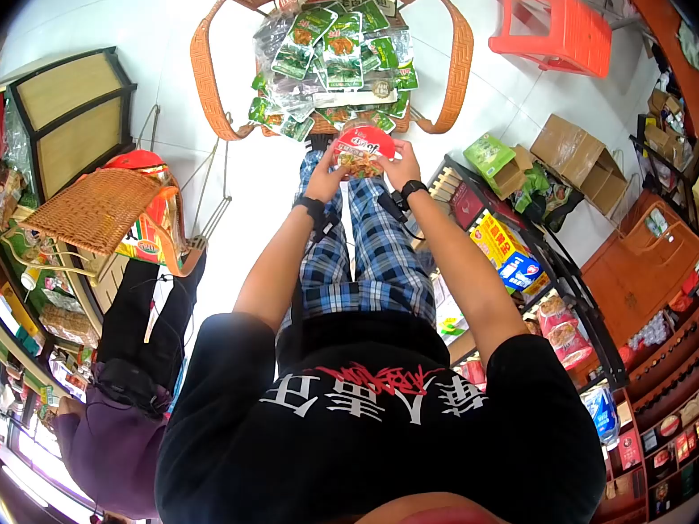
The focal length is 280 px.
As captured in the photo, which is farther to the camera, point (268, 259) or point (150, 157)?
point (150, 157)

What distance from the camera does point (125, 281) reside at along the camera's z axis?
102.8cm

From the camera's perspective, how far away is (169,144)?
40.31 inches

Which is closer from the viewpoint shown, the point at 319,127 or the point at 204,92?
the point at 204,92

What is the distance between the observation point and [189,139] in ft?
3.345

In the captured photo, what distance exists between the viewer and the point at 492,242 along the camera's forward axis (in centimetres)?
81.6

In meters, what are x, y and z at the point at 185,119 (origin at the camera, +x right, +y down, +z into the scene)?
(-0.733, -0.649, 0.949)

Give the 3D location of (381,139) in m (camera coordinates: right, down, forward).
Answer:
(0.069, -0.271, 0.560)

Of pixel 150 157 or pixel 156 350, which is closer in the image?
pixel 150 157

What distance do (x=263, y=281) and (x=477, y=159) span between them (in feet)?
3.552

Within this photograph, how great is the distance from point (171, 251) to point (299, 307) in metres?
0.435

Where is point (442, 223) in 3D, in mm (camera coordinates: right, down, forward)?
(158, -67, 450)

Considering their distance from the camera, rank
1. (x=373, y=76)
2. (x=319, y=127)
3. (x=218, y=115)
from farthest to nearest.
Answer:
(x=319, y=127)
(x=373, y=76)
(x=218, y=115)

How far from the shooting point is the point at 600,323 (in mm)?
679

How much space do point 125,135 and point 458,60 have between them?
54.14 inches

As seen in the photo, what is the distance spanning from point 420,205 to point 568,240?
1489 mm

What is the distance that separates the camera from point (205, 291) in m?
1.446

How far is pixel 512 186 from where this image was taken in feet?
3.389

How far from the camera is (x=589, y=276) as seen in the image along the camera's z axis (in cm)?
149.7

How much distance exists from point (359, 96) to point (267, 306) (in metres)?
0.502

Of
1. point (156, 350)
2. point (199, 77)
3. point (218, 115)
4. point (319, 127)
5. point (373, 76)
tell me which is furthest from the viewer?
point (156, 350)

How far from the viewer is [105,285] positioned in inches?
41.44

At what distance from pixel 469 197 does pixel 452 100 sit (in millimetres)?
767
